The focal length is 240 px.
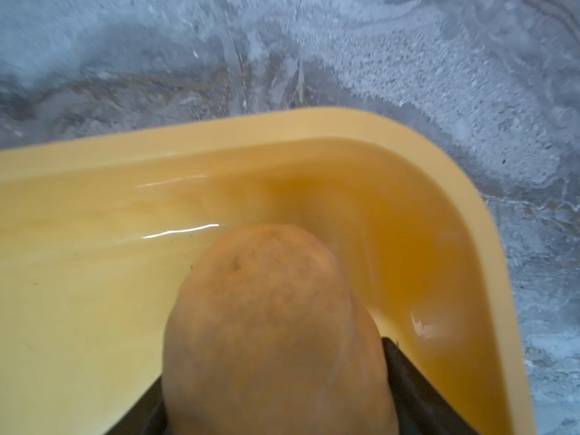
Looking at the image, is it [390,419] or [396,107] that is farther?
[396,107]

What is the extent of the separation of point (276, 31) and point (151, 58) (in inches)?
2.79

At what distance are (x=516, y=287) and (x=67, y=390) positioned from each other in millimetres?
258

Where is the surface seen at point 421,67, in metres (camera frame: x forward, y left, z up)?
(0.141, -0.077, 0.082)

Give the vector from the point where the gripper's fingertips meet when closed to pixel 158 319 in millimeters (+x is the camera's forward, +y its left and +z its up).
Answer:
(36, 72, -2)

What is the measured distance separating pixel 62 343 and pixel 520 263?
0.261 m

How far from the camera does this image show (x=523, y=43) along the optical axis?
0.473 ft

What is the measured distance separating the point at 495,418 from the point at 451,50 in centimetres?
16.7

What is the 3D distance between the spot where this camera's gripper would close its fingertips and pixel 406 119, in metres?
0.131

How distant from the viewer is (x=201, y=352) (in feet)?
0.202

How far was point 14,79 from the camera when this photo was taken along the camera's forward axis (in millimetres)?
130

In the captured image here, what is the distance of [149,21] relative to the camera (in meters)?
0.133

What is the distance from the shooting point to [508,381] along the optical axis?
7.1 cm

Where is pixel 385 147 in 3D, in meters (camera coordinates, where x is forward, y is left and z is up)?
(0.069, -0.027, 0.019)

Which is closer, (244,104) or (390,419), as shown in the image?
(390,419)

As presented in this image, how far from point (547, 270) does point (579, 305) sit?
0.092 feet

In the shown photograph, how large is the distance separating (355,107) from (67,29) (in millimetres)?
162

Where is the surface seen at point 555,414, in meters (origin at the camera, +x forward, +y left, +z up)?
(0.147, -0.160, -0.111)

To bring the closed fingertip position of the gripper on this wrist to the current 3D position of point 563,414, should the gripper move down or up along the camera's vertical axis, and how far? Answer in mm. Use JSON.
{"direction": "down", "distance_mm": 61}

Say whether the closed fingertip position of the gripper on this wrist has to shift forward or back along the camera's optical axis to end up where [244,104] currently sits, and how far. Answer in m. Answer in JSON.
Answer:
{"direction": "forward", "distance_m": 0.040}

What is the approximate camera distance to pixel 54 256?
129 millimetres

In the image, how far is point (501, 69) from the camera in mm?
143

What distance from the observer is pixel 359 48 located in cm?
13.9

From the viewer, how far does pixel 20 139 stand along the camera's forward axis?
13.1cm

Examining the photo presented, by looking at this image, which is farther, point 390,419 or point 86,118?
point 86,118
